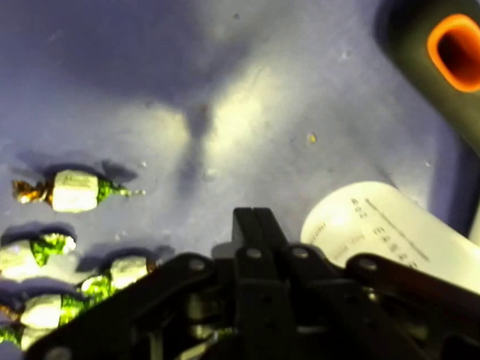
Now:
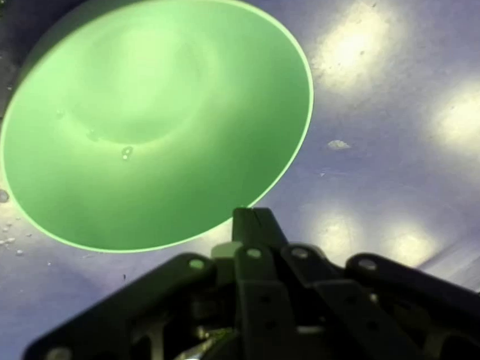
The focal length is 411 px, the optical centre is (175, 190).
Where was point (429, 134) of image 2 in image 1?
out of view
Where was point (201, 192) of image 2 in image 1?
out of view
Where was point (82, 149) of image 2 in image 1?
out of view
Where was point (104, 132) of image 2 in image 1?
out of view
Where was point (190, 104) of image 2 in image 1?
out of view
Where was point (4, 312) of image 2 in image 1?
out of view
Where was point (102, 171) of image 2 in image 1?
out of view
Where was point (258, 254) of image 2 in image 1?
on the gripper
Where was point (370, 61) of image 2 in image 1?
out of view
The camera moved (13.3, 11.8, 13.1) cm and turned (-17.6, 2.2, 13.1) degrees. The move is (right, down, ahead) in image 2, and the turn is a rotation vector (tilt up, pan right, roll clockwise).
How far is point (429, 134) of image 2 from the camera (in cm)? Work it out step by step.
In image 1: out of view, so can't triangulate
Depth ≈ 39.7 cm
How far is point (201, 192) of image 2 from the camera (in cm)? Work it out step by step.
In image 1: out of view, so can't triangulate
Depth ≈ 29.2 cm
